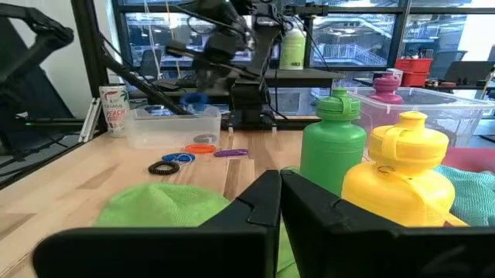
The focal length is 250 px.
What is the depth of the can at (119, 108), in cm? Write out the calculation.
Real span ≈ 6.2 cm
Opposite edges: (104, 112), (129, 107)
Span in pixels = √((129 − 104)² + (112 − 107)²) = 25 px
Distance = focal length × real span ÷ span in pixels = 250 × 6.2 ÷ 25 = 62.0 cm
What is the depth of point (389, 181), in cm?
17.7
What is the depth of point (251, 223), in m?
0.060
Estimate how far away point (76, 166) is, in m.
0.475
